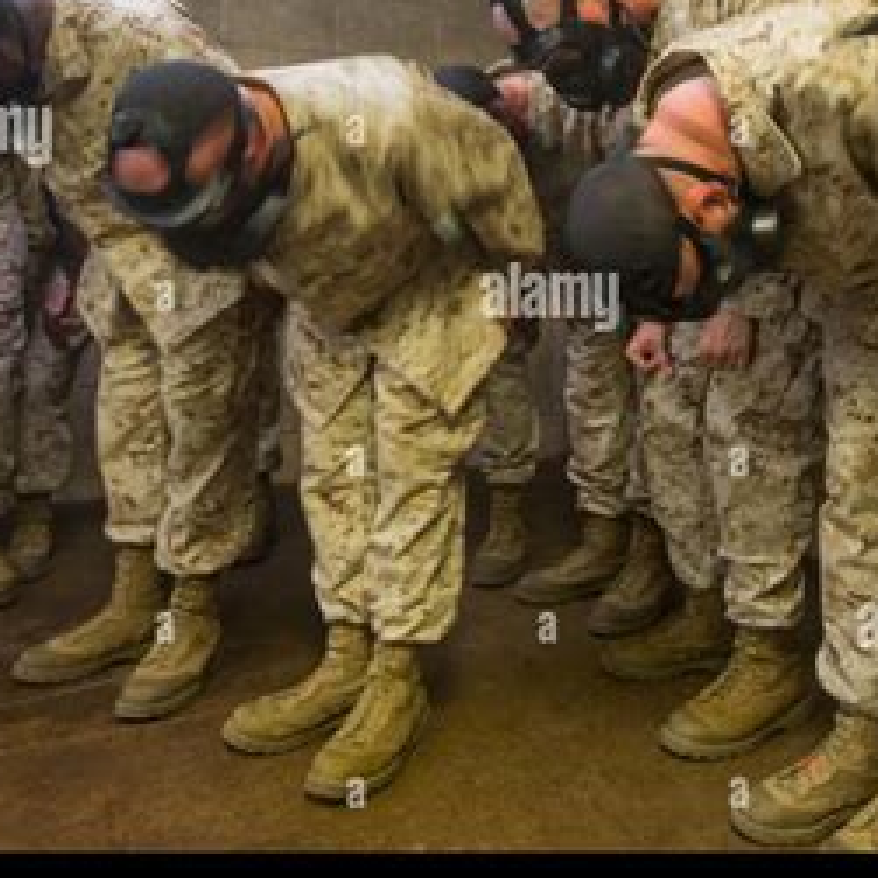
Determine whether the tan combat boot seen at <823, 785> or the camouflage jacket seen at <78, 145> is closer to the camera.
the tan combat boot

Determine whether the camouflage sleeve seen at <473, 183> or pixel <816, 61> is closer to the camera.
pixel <816, 61>

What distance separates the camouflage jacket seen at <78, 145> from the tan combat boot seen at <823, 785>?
181.4 cm

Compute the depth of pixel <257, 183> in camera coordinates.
176.1 cm

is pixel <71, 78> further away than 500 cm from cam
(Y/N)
N

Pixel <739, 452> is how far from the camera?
200.4 cm

